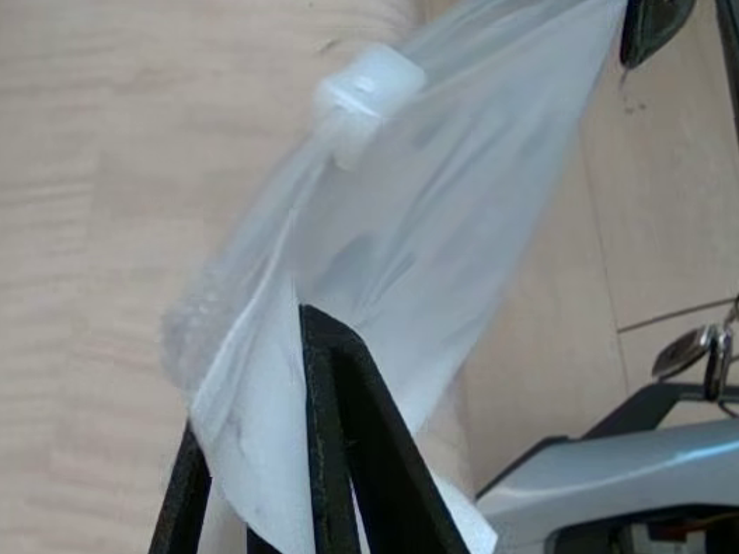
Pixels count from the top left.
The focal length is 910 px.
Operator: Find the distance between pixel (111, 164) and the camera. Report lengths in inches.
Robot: 13.5
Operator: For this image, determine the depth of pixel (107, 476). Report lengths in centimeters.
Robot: 26.9
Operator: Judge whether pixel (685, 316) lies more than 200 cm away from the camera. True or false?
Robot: False
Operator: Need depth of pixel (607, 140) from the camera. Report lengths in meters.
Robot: 1.428
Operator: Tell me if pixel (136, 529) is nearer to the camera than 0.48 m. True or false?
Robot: True
